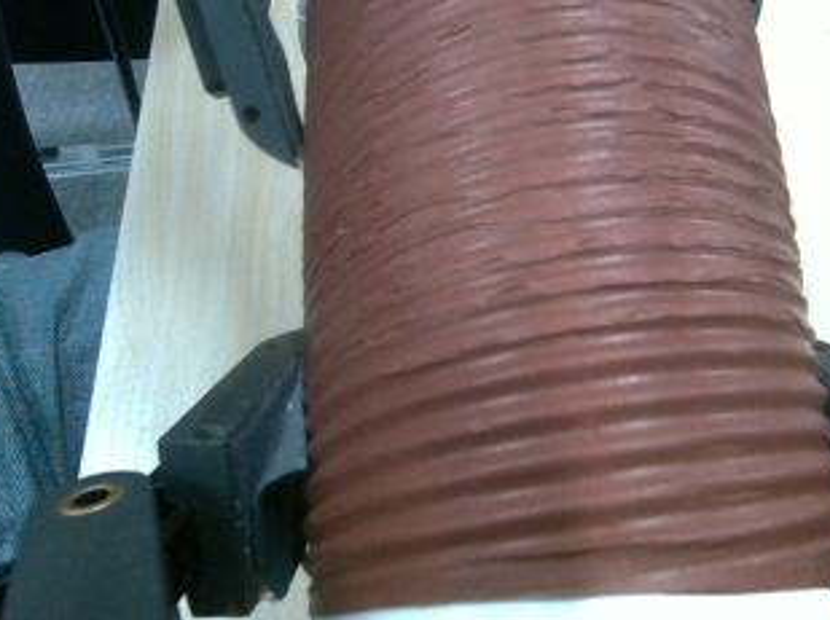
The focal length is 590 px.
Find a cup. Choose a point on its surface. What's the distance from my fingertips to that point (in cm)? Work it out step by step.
Where the fingertips would meet: pixel (531, 356), depth ≈ 11.2 cm
Cup: pixel (549, 334), depth ≈ 5.5 cm
Forward = object depth - fingertip depth = 5.5 - 11.2 = -5.7 cm
Right of the fingertips ≈ -0.3 cm
Down from the fingertips ≈ -0.5 cm
Straight-line distance = √(forward² + right² + down²) = √((-5.7)² + (-0.3)² + (-0.5)²) = 5.7 cm
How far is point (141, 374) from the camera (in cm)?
18.7
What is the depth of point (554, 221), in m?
0.057
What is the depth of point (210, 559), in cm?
6.3
